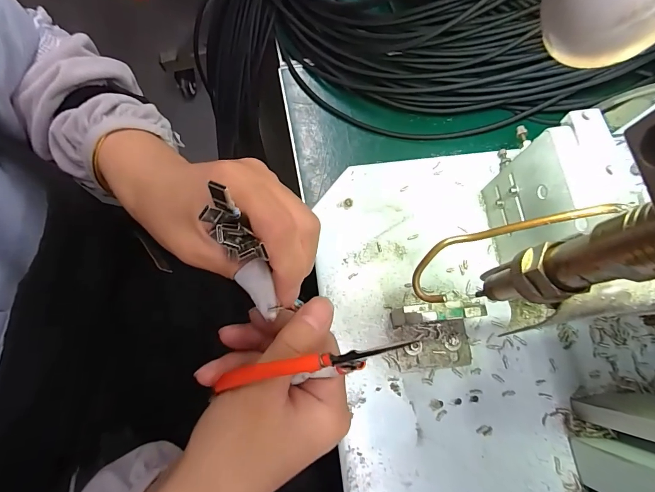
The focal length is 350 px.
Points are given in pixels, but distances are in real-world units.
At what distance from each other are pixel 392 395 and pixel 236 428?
0.379 ft

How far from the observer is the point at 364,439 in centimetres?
22.7

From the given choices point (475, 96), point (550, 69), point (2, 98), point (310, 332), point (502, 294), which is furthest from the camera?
point (475, 96)

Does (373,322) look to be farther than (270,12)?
No

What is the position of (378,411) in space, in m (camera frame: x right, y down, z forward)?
(0.034, 0.108, 0.232)

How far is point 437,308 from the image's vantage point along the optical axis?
0.209 meters

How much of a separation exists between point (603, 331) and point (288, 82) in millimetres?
312

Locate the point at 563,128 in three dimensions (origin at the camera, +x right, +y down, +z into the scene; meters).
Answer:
(0.129, -0.064, 0.194)

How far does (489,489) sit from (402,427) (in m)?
0.064

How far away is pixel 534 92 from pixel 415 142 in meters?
0.094

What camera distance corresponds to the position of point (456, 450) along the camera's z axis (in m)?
0.228

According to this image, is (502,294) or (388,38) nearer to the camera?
(502,294)

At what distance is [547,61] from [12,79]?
0.362m

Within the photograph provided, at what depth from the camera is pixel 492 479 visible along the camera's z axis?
224mm

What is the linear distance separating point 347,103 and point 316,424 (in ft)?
0.820

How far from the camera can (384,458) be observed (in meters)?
0.225

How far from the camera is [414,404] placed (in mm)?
234

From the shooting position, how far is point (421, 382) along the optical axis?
237mm

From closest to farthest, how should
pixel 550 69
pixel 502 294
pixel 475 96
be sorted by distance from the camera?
pixel 502 294
pixel 550 69
pixel 475 96

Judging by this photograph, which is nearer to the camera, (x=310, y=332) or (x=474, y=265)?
(x=310, y=332)

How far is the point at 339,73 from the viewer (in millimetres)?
303

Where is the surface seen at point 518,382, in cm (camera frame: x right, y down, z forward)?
(12.9, 9.2, 24.0)

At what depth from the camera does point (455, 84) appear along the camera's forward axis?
11.36 inches
